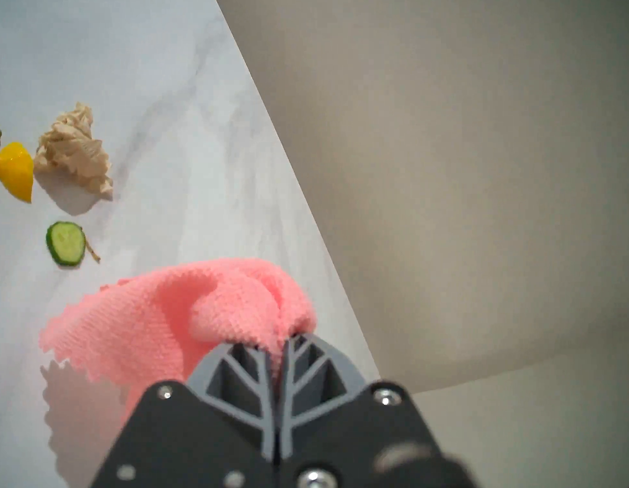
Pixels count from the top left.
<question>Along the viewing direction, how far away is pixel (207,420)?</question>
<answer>approx. 6.1 centimetres</answer>
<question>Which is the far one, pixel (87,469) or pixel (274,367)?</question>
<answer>pixel (87,469)</answer>
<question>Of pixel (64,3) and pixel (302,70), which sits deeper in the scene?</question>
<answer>pixel (302,70)</answer>
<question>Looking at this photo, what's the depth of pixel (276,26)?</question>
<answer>approx. 78.6 centimetres</answer>
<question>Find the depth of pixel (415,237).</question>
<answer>approx. 96.9 centimetres</answer>
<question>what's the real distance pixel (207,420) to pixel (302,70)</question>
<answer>approx. 91.5 centimetres</answer>
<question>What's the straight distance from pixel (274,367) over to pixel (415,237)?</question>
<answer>approx. 93.4 centimetres</answer>
